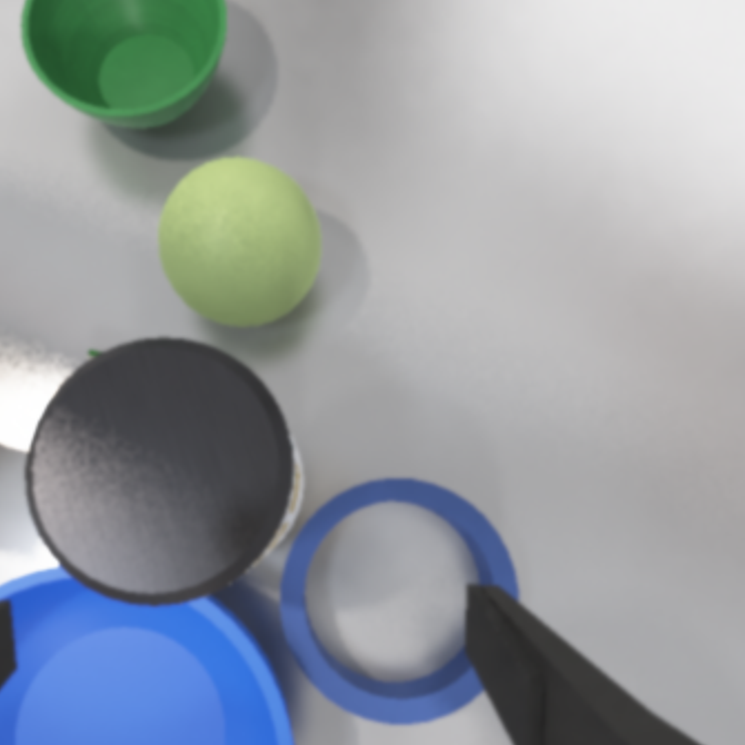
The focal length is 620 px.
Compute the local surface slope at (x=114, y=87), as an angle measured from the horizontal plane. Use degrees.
~1°

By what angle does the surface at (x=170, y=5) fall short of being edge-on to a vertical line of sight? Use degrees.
~32°

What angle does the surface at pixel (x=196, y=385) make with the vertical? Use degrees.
~90°

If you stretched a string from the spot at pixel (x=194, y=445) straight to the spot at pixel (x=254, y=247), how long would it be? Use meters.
~0.09m

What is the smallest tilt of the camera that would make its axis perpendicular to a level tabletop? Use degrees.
~13°

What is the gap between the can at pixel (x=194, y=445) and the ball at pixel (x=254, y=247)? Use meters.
~0.03m

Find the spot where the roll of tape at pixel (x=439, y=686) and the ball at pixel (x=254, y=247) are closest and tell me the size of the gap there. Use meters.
~0.08m

